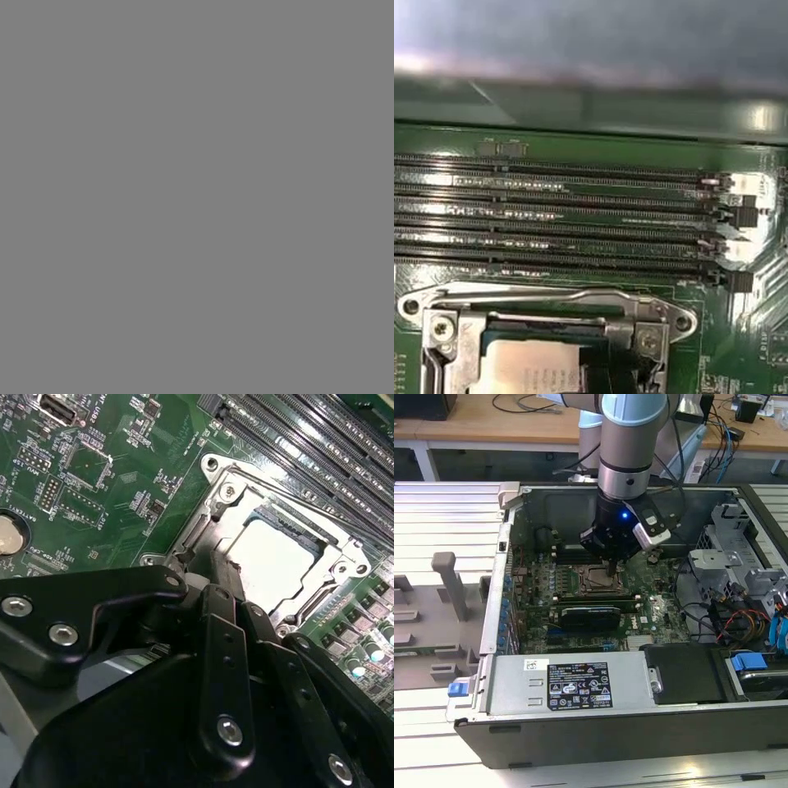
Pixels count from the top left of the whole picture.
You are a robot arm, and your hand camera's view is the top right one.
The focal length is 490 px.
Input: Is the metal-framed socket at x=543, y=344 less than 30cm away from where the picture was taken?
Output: Yes
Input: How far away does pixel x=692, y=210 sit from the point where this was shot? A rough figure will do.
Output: 17cm
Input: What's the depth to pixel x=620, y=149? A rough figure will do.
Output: 17cm
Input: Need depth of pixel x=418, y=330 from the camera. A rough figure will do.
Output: 17cm
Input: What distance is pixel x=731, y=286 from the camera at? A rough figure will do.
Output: 17cm
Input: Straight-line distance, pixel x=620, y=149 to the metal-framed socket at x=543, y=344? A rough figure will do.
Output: 7cm
